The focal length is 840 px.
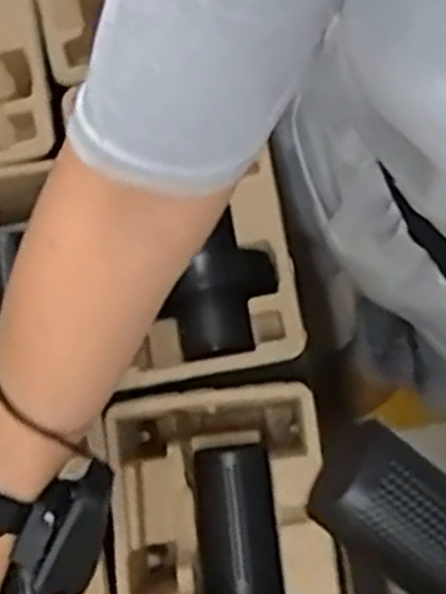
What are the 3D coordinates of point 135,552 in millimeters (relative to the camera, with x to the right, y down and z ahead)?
(-58, 173, 593)

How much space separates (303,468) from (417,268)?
163 millimetres

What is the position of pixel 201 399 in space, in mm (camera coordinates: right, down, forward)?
(-15, 70, 592)

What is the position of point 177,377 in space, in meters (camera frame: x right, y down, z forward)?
(-0.031, 0.056, 0.596)

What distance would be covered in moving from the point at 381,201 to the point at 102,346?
205 mm

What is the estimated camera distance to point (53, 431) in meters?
0.423

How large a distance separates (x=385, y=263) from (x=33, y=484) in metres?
0.246

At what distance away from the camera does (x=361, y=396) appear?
1410 millimetres

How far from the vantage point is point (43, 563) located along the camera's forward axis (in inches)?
17.57

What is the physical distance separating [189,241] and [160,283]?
27 millimetres

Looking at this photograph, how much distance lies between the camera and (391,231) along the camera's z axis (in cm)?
51.2

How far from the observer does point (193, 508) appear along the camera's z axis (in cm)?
59.9

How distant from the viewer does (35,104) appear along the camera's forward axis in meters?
0.619

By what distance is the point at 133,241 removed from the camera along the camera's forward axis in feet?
1.209

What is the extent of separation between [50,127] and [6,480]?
0.283m

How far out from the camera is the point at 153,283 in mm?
397

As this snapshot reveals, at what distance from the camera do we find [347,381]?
1.416 m
